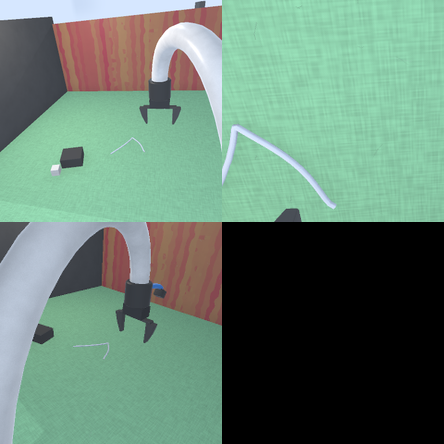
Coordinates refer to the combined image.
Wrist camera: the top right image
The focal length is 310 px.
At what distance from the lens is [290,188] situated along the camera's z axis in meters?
0.248

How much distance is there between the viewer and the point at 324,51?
0.623 feet

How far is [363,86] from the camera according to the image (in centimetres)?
19.7

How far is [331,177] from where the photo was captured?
237 mm

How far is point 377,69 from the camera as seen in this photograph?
0.623 ft

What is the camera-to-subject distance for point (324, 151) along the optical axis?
8.91 inches

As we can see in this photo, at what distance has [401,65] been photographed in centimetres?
18.6
